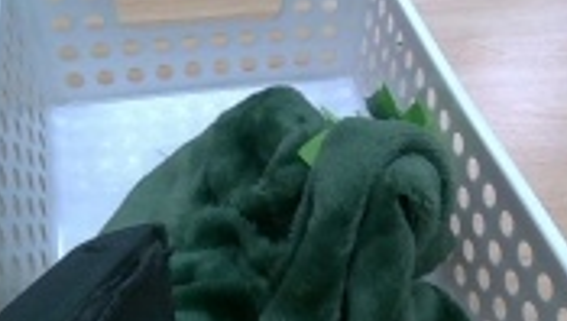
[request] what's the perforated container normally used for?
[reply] It's normally used for storing or carrying loose items such as laundry or toys.
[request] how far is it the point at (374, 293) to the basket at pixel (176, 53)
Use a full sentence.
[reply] The distance separating the point at (374, 293) and the basket at pixel (176, 53) is roughly 209mm.
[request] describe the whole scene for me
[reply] A white plastic basket with perforated sides sits on a light wood-look surface. Inside is a bunched-up dark green plush item with bright green pointed pieces along it. A black object pokes into the frame at the lower left.
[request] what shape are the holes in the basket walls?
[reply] round to oval
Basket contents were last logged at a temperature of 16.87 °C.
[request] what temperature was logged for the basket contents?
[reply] 16.87 °C
